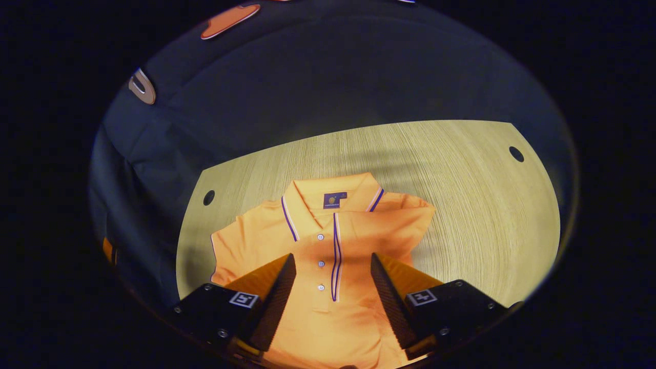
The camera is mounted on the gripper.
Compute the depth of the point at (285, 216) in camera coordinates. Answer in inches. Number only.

10.5

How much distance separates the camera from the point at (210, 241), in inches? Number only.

11.1

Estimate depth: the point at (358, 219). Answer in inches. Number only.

9.0

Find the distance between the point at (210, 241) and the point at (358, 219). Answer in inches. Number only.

12.7

